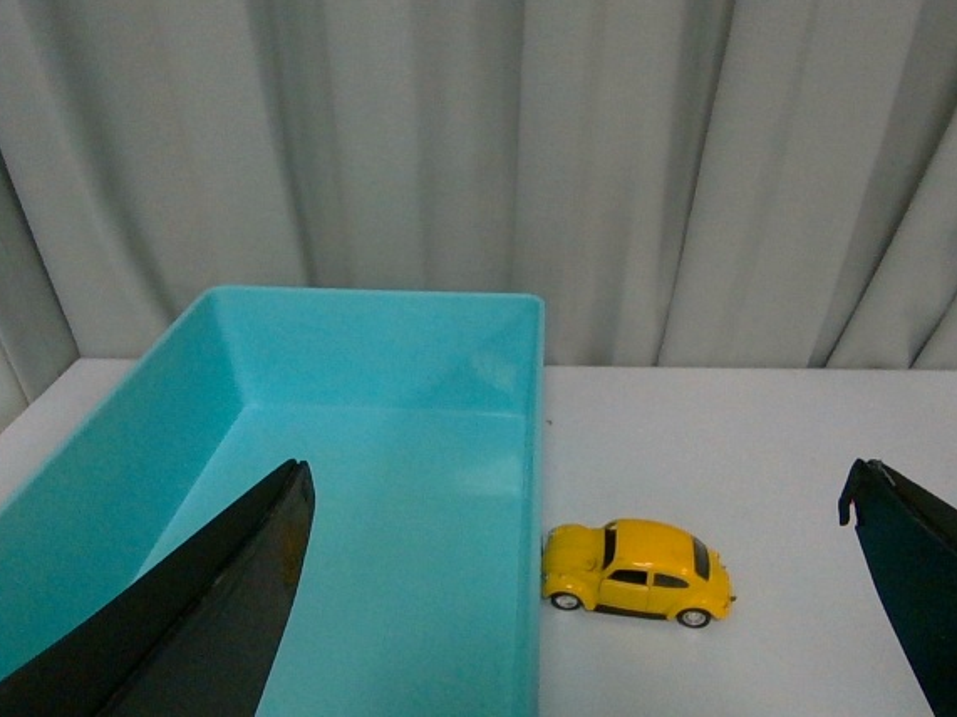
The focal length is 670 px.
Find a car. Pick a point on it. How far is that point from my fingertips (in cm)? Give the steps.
Where the fingertips would meet: at (569, 465), depth ≈ 10.2 cm
Car: at (636, 567), depth ≈ 35.5 cm
Ahead = object depth - fingertip depth = 35.5 - 10.2 = 25.3 cm
Right of the fingertips ≈ 5.8 cm
Down from the fingertips ≈ 10.8 cm
Straight-line distance = √(ahead² + right² + down²) = √(25.3² + 5.8² + 10.8²) = 28.1 cm
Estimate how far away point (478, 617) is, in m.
0.369
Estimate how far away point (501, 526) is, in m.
0.424
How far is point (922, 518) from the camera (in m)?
0.084
